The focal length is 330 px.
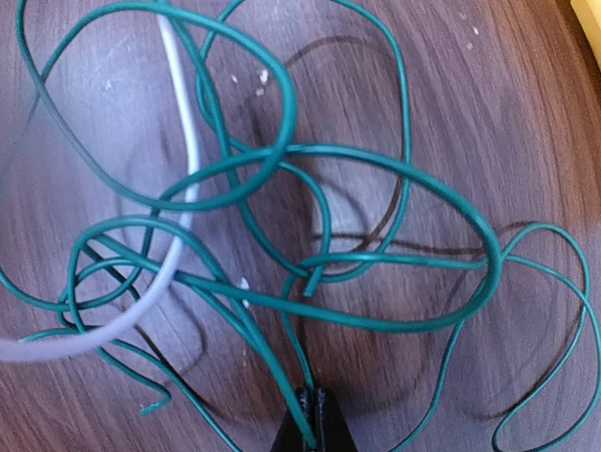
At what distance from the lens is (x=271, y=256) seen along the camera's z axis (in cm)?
8.6

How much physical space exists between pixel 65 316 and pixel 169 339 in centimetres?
4.0

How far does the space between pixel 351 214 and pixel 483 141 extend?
4.8cm

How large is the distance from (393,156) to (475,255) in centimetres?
4.0

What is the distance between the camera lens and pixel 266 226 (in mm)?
90

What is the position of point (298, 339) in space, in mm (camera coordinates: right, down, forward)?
(-1, 33, 92)

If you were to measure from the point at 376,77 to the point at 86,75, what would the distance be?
0.303ft

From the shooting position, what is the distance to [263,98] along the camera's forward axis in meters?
0.087

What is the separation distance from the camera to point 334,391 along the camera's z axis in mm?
93

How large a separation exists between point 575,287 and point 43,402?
210 millimetres

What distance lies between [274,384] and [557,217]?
110 millimetres

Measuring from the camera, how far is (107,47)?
0.085 m

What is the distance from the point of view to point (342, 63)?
0.087m

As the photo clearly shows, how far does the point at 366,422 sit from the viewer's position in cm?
9.4

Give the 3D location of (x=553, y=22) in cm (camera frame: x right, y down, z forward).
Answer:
(10.0, -8.1, 8.7)

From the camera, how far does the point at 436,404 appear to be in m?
0.093

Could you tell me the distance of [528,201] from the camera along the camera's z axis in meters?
0.091

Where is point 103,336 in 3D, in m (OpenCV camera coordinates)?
(-0.060, 0.033, 0.085)
